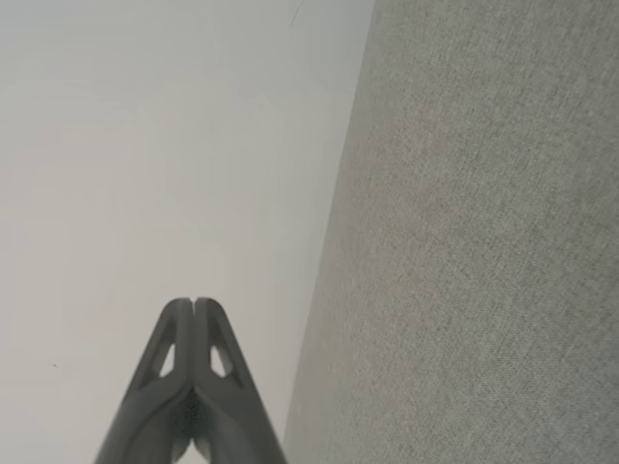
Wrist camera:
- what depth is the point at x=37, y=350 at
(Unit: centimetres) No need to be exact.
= 61
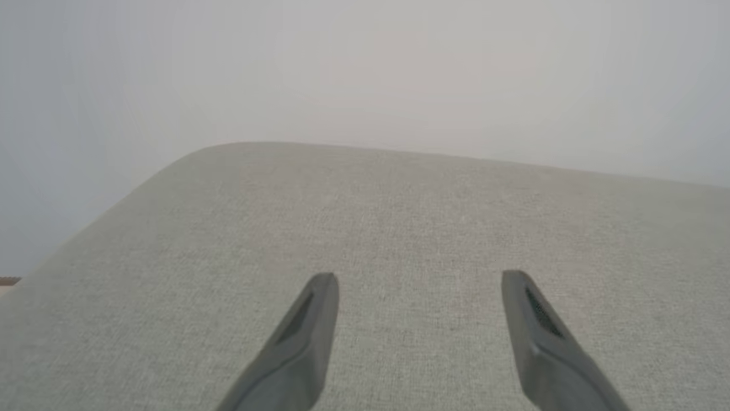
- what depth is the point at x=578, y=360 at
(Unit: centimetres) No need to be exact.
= 7
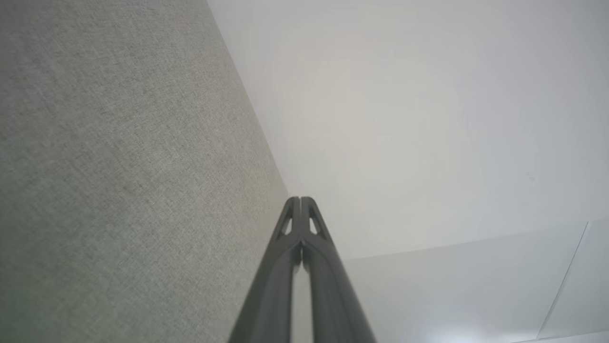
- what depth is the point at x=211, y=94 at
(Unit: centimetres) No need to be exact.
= 29
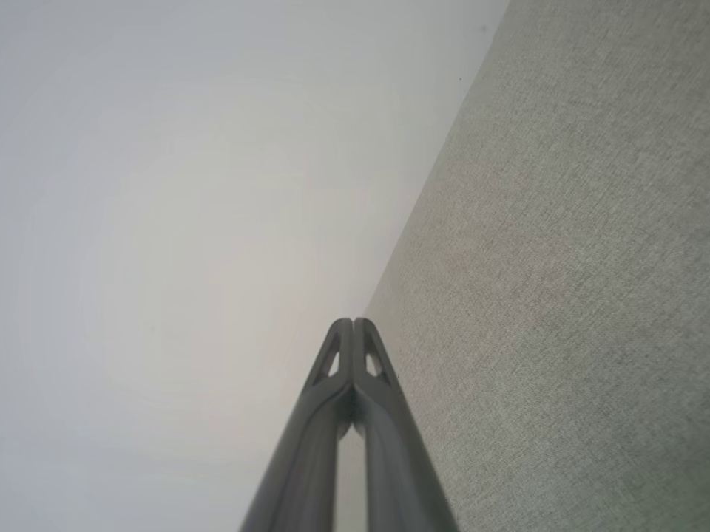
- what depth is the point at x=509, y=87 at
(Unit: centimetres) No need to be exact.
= 27
